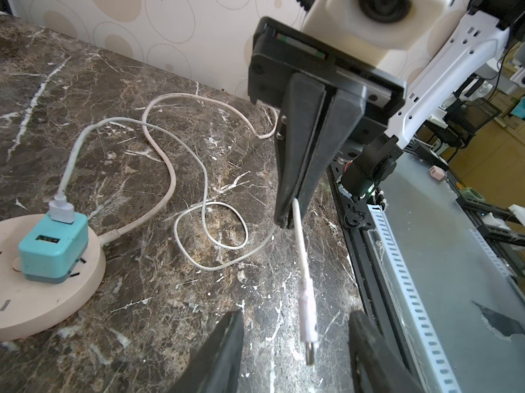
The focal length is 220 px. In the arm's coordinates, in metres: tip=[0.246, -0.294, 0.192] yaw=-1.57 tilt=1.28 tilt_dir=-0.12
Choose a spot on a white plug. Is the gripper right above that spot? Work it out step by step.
White plug: at (61, 209)
Going straight down, the gripper lands at: (226, 382)
Gap right in the picture ≈ -0.160 m
Gap up in the picture ≈ 0.083 m
Picture right, in the arm's axes = (cos(yaw), sin(yaw)) = (cos(-1.57), sin(-1.57)) = (0.001, -1.000)
Picture up, in the arm's axes = (-sin(yaw), cos(yaw)) = (1.000, 0.001)
Move = gap right * picture right + gap up * picture up = -0.160 * (0.001, -1.000) + 0.083 * (1.000, 0.001) = (0.083, 0.160) m
Target = tip + move = (0.246, -0.294) + (0.083, 0.160) = (0.329, -0.134) m
Distance to move = sqrt(0.083^2 + 0.160^2) = 0.180 m
Lined up (within 0.02 m)? 0.180 >= 0.02, so no
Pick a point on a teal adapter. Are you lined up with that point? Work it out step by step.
Teal adapter: at (52, 246)
Going straight down, the gripper lands at: (226, 382)
Gap right in the picture ≈ -0.156 m
Gap up in the picture ≈ 0.061 m
Picture right, in the arm's axes = (cos(yaw), sin(yaw)) = (cos(-1.57), sin(-1.57)) = (0.001, -1.000)
Picture up, in the arm's axes = (-sin(yaw), cos(yaw)) = (1.000, 0.001)
Move = gap right * picture right + gap up * picture up = -0.156 * (0.001, -1.000) + 0.061 * (1.000, 0.001) = (0.061, 0.156) m
Target = tip + move = (0.246, -0.294) + (0.061, 0.156) = (0.307, -0.138) m
Distance to move = sqrt(0.061^2 + 0.156^2) = 0.168 m
Lined up (within 0.02 m)? 0.168 >= 0.02, so no
